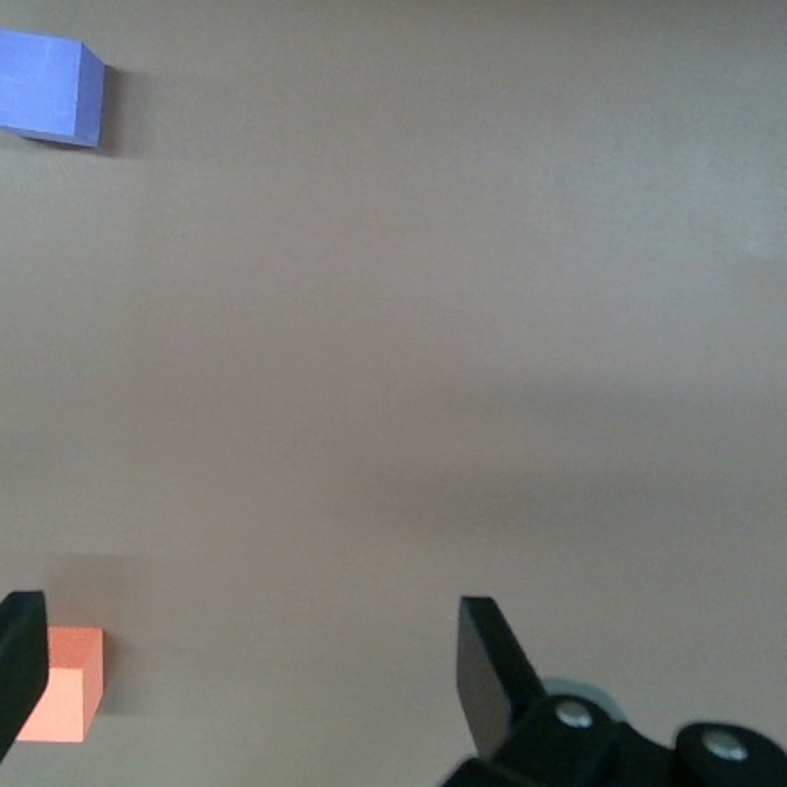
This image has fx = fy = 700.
What planar move lines the claw up with the blue block, no forward motion? 158 millimetres to the left, then 204 millimetres up
How far forward must the end effector still travel before its fingertips come level with the blue block? 315 millimetres
